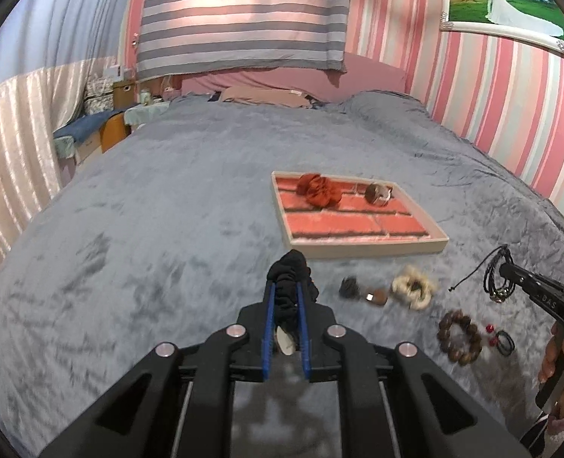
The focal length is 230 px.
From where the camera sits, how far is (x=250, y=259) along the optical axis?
1.098 ft

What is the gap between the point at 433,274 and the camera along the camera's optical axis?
352 mm

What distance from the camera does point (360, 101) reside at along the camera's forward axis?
1.518m

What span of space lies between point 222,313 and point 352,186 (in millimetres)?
436

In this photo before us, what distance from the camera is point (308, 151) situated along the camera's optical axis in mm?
742

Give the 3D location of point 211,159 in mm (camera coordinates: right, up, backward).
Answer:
(-196, 191, -604)

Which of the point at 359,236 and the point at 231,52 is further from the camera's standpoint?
the point at 231,52

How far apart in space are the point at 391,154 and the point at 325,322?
98.7cm

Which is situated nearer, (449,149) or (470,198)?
(470,198)

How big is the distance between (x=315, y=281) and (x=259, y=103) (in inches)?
58.65

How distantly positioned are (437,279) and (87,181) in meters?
0.826

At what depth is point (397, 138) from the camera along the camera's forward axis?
3.405 ft

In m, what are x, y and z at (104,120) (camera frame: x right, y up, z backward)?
(-1.391, 0.838, -1.266)

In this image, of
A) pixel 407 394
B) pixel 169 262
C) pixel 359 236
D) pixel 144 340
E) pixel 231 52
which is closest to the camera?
pixel 407 394

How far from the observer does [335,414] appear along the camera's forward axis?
0.572 ft

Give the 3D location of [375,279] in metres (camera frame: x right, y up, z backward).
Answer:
(0.141, -0.078, -0.327)

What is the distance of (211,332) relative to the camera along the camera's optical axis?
0.237 metres

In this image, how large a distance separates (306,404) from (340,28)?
212.7 cm

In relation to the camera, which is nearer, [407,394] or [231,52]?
[407,394]

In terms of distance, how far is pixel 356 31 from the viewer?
1460 millimetres

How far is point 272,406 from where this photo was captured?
0.589 ft

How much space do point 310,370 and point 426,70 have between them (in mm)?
2323

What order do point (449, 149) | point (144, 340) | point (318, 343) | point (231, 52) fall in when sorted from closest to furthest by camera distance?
1. point (318, 343)
2. point (144, 340)
3. point (449, 149)
4. point (231, 52)
